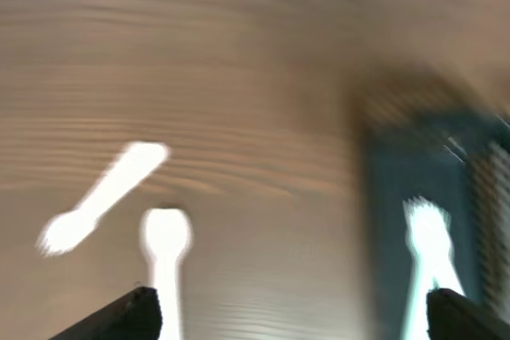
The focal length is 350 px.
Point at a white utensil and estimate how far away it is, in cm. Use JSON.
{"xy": [143, 156], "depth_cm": 38.2}
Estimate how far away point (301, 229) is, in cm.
36.5
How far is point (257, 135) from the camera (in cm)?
37.8
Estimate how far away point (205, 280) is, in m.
0.36
